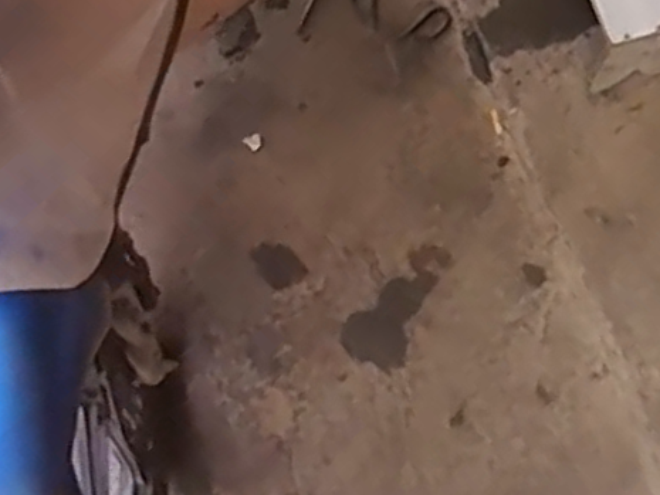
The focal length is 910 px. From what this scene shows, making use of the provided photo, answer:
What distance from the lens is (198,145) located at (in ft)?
5.237

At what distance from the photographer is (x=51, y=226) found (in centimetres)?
83.4

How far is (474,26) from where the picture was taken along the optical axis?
1.646 metres

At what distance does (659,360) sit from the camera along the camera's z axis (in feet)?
4.807

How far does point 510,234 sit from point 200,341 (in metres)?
0.550

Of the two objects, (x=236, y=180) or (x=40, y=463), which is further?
(x=236, y=180)

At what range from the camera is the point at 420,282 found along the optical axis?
1536 mm

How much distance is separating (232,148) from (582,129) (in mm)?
611

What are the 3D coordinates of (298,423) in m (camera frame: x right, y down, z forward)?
(-0.049, 0.285, 1.482)

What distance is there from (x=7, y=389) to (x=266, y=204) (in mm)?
739

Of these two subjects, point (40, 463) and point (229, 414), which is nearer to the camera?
point (40, 463)

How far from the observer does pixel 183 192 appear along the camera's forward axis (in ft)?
5.207

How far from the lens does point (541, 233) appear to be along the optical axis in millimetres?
1538

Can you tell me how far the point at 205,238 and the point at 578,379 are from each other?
66.9 cm

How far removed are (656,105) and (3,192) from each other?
1187mm

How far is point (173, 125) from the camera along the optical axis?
1.598 meters

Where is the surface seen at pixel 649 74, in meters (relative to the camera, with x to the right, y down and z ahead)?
(0.557, -0.302, 1.568)

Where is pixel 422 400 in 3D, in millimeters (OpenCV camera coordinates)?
(153, 252, 1497)

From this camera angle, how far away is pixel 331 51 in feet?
5.423

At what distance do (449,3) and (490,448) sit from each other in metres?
0.795

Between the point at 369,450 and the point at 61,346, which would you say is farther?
the point at 369,450
